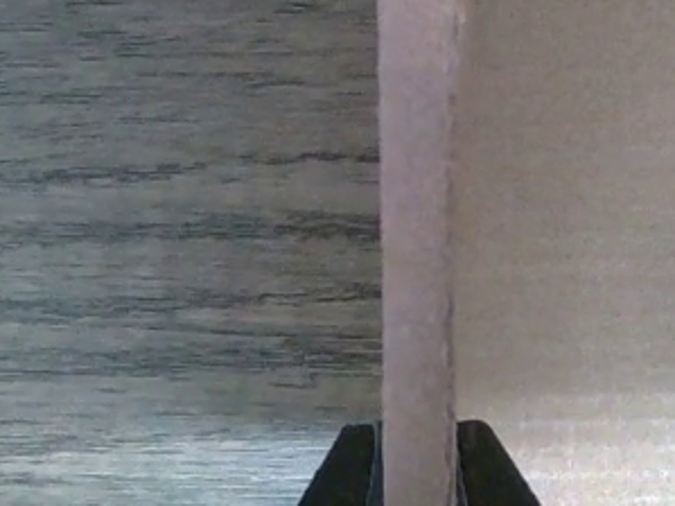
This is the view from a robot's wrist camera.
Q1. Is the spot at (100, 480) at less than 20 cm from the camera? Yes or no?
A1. yes

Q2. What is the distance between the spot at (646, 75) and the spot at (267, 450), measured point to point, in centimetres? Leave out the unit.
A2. 7.6

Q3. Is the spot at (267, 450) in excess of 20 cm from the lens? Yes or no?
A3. no

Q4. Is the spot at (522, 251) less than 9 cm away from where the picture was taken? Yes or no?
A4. no

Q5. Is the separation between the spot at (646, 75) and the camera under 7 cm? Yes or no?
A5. no

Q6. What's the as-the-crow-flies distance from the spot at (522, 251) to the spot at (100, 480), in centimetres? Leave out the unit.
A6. 6.9

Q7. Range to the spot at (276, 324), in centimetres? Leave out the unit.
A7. 12.8

